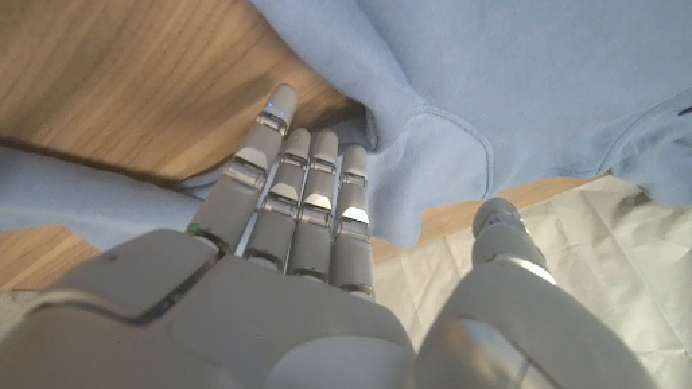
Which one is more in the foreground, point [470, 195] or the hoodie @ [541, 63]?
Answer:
hoodie @ [541, 63]
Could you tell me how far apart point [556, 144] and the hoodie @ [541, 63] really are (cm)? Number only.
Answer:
15.1
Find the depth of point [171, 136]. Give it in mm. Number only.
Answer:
196
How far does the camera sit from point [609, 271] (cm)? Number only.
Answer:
50.0
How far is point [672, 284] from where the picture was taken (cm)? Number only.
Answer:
46.0
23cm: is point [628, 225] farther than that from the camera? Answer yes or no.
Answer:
yes
